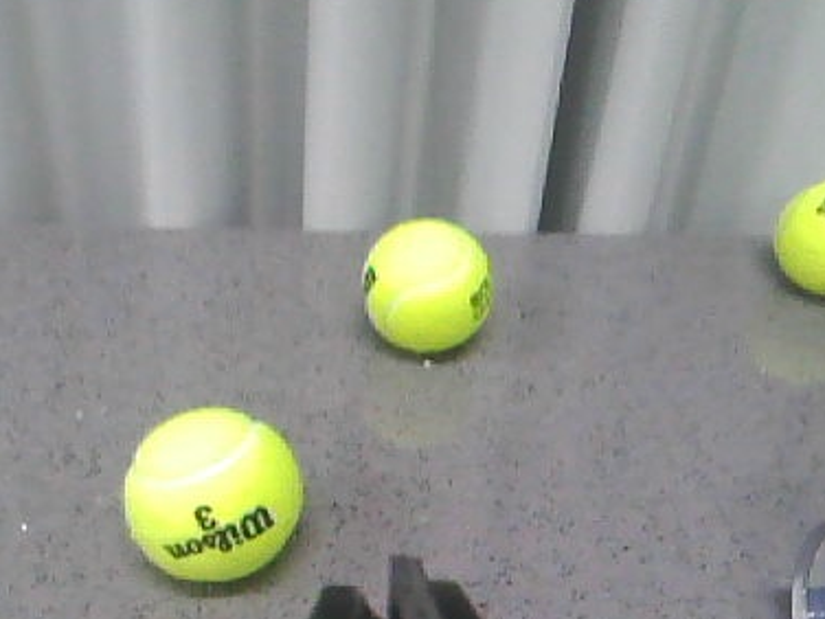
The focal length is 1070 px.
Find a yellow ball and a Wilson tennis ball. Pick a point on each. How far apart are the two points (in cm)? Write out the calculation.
Yellow ball: pixel (213, 486), depth ≈ 39.5 cm
Wilson tennis ball: pixel (428, 288), depth ≈ 52.6 cm
Offset across the image ≈ 12.2 cm
Depth offset = 52.6 - 39.5 = 13.1 cm
Straight-line distance = sqrt(offset across the image^2 + depth offset^2) = sqrt(12.2^2 + 13.1^2) = 17.9 cm
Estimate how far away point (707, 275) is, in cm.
64.6
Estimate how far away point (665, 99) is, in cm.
63.6
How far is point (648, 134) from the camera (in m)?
0.646
